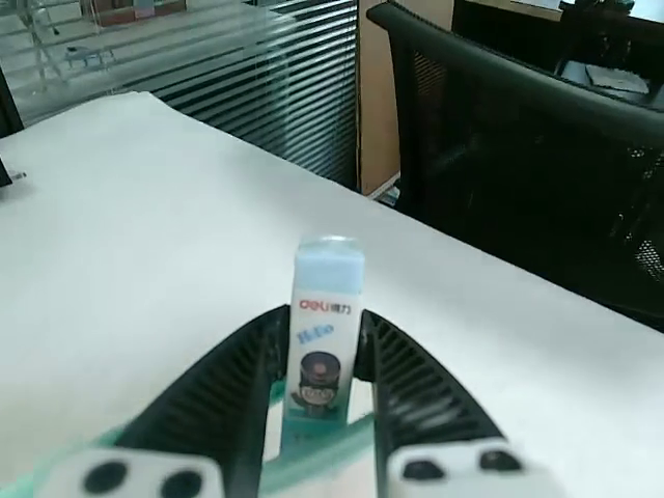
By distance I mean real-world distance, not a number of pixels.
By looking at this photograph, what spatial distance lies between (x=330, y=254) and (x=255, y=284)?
289 millimetres

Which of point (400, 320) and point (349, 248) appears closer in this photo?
point (349, 248)

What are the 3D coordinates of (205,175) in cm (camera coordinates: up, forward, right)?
(7.9, 50.4, -14.6)

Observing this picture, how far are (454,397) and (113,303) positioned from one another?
34.6cm

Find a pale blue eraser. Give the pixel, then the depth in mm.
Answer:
(324, 358), 128 mm

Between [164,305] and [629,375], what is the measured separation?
1.216ft

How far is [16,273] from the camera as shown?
38.8cm

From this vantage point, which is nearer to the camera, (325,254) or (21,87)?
(325,254)

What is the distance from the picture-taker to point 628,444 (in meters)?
0.326

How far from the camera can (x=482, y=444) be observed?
0.269 feet

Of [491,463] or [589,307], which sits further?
[589,307]

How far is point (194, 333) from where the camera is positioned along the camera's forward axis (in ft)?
1.186

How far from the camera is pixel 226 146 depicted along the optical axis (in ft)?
1.788

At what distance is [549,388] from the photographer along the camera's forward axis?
352 mm

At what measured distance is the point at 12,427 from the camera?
0.983 ft

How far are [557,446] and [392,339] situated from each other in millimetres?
263

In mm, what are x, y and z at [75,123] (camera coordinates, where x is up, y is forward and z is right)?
(148, 554, -314)

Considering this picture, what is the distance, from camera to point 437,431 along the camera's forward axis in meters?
0.088
